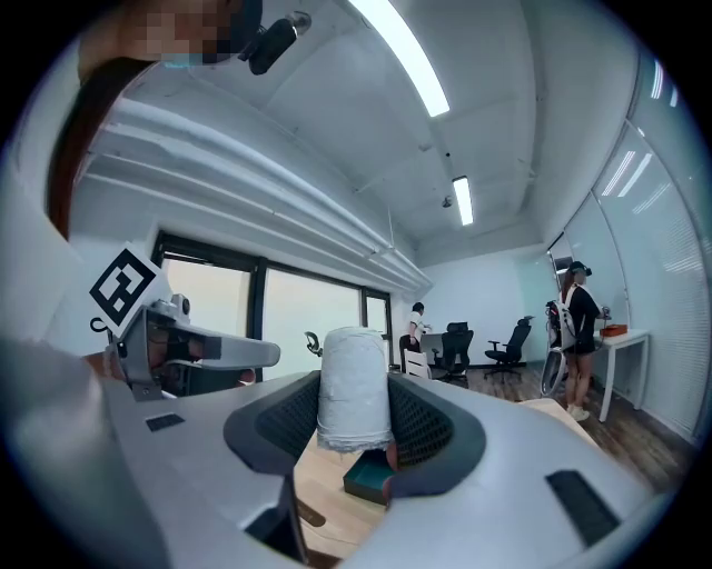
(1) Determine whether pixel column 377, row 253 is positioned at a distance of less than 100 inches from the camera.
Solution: yes
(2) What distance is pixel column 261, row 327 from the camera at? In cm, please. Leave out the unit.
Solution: 133.4
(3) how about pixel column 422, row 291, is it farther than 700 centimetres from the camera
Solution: no
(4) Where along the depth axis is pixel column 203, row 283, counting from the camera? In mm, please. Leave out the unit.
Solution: 1055
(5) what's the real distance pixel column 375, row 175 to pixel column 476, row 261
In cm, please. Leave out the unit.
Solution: 293.6
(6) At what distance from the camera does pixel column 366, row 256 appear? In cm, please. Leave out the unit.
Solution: 204.2
